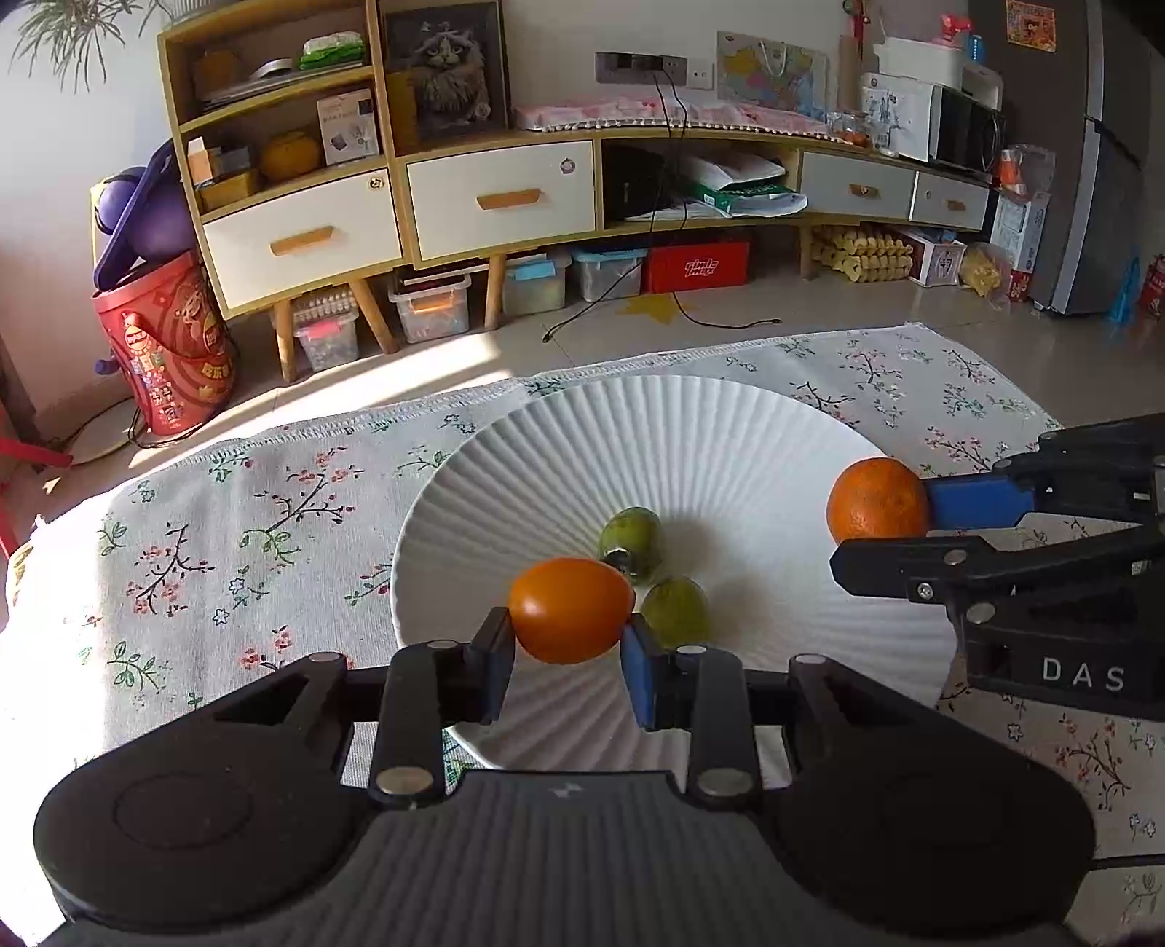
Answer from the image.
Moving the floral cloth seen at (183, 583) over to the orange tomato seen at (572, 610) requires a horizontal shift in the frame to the right.
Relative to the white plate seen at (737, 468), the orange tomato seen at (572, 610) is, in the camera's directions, 77 mm to the left, 43 mm down and 104 mm back.
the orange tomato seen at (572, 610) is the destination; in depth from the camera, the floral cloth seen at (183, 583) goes closer
